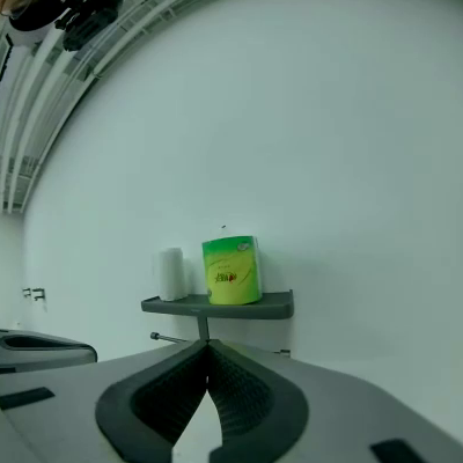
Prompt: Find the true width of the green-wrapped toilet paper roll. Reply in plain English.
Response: Roughly 8.2 centimeters.

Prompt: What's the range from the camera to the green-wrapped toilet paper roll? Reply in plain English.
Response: Approximately 25.4 centimeters.

